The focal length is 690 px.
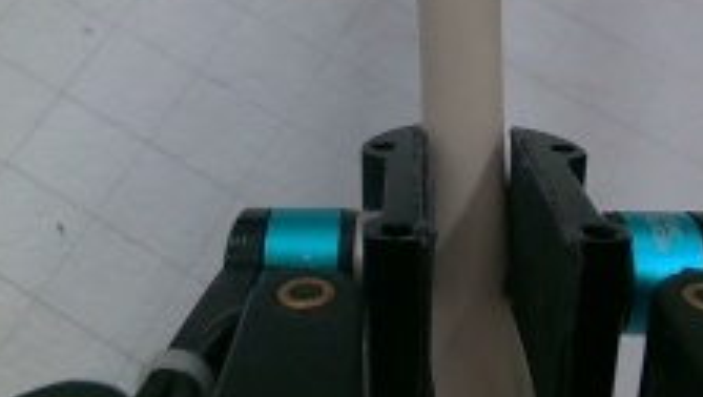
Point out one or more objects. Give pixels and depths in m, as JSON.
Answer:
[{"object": "spoon", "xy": [458, 61], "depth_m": 0.091}]

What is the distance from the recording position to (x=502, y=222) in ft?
0.318

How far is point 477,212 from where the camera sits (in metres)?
0.094

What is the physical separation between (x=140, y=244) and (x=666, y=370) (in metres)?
0.114

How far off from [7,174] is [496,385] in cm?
11.7

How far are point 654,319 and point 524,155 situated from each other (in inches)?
1.21

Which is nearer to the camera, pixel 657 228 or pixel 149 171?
pixel 657 228

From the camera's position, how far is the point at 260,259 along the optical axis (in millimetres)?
81

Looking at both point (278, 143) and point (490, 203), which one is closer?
point (490, 203)

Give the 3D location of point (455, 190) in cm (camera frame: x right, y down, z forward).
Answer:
(1.4, -0.1, 9.4)

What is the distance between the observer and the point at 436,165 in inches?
3.71

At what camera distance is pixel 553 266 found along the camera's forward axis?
0.080m

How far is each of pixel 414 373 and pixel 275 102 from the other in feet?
0.309

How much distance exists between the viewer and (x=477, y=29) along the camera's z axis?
9.1 centimetres

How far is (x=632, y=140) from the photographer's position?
156mm

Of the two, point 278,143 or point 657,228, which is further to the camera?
point 278,143

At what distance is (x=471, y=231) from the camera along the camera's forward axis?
0.094 m

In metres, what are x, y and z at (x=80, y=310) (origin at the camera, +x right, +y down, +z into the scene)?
(-0.056, 0.023, 0.147)
